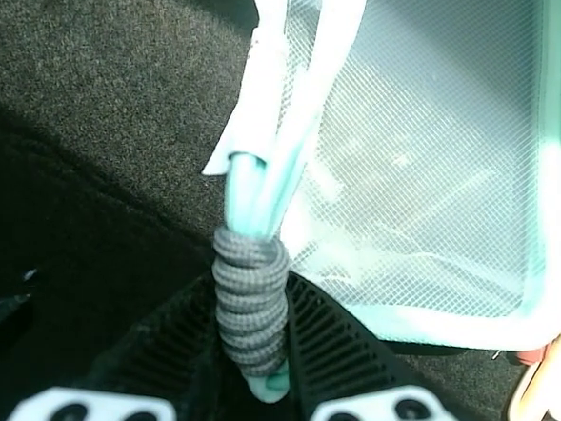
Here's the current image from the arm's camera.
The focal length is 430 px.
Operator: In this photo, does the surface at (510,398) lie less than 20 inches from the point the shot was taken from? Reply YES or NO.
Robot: YES
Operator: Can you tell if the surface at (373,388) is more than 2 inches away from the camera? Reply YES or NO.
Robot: YES
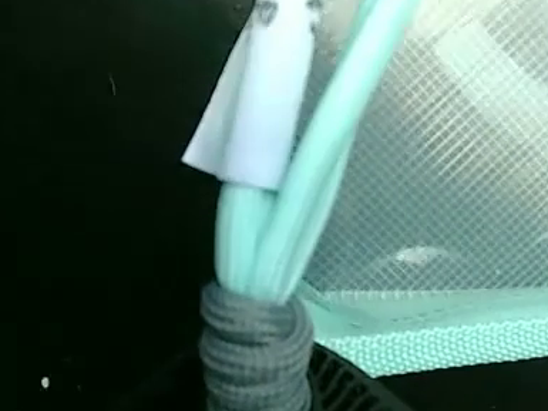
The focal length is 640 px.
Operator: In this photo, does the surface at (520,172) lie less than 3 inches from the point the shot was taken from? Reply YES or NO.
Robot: NO
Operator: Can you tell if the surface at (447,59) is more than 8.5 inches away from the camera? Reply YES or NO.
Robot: NO
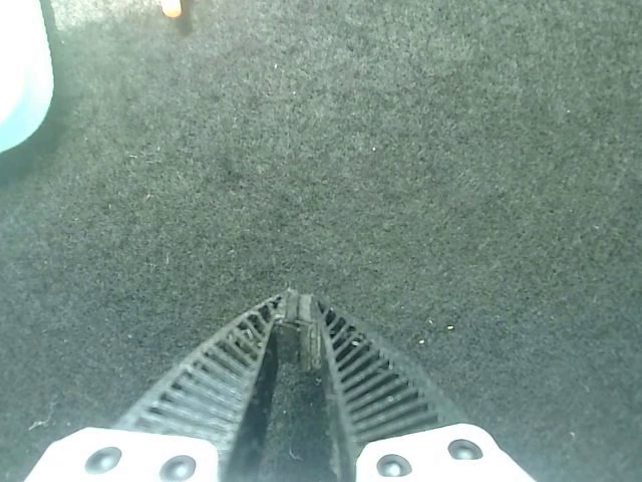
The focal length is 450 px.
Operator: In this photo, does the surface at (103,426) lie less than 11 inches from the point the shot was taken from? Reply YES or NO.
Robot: YES
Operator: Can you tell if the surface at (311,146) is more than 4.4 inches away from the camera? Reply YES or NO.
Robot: YES
